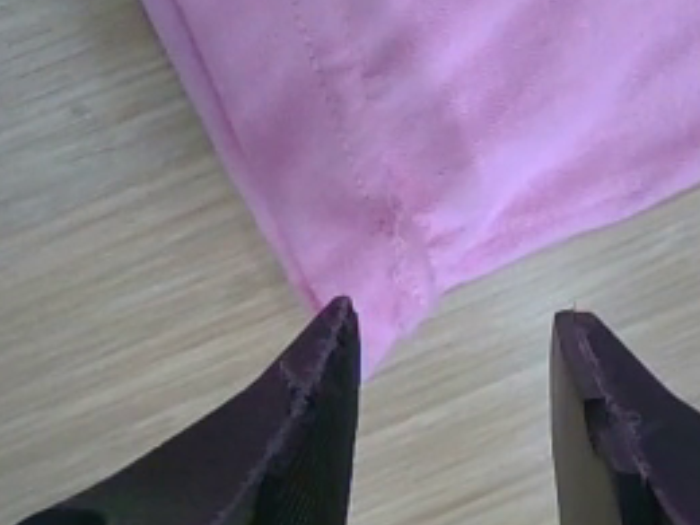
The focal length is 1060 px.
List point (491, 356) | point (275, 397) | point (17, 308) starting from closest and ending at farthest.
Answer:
1. point (275, 397)
2. point (17, 308)
3. point (491, 356)

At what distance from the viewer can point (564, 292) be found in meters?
0.20

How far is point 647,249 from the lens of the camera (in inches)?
7.90

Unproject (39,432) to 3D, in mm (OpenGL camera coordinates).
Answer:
(-54, -30, -197)

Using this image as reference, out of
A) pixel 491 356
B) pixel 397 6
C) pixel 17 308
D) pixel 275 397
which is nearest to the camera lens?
pixel 275 397

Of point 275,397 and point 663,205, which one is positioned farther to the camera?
point 663,205

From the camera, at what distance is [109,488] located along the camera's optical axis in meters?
0.09

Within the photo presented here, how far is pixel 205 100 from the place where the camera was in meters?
0.16

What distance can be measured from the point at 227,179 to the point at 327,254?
0.02 m

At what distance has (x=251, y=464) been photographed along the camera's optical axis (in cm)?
9.1

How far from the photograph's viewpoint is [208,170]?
16.9 cm

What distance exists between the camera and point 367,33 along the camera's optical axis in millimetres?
159

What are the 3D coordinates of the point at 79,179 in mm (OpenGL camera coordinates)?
(-40, 13, -166)

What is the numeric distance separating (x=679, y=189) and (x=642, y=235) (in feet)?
0.05

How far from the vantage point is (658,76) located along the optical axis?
17.5cm

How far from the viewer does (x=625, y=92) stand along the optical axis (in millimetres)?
175

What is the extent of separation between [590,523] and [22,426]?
12.6cm

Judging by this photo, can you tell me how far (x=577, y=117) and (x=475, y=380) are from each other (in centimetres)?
6.3

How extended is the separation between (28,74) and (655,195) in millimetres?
105

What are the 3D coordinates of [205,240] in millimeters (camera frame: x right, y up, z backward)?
(-23, 4, -178)

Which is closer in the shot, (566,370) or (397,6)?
(566,370)

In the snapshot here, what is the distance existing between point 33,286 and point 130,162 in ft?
0.09

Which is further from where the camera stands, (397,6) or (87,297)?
(87,297)
